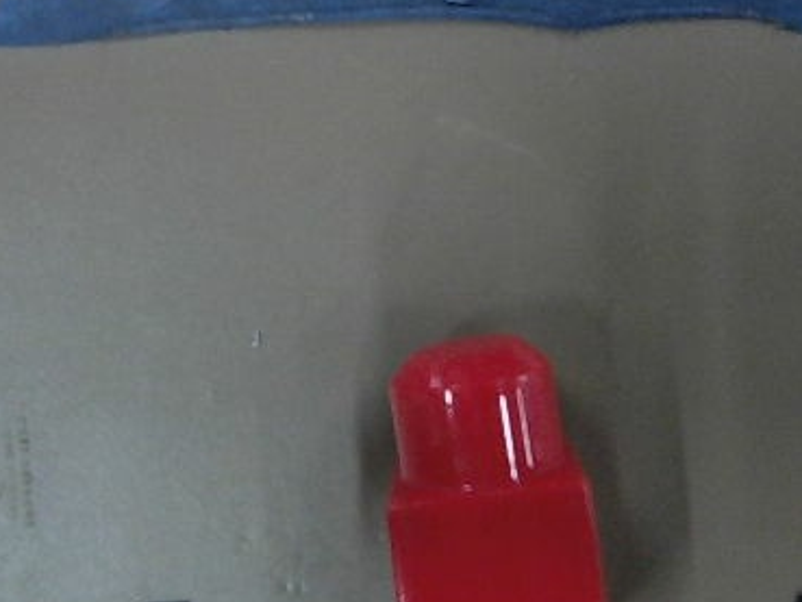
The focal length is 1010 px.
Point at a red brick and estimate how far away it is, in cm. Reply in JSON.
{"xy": [494, 577], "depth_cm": 15.2}
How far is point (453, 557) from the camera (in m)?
0.152
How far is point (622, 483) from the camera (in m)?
0.181
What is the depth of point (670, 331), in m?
0.179
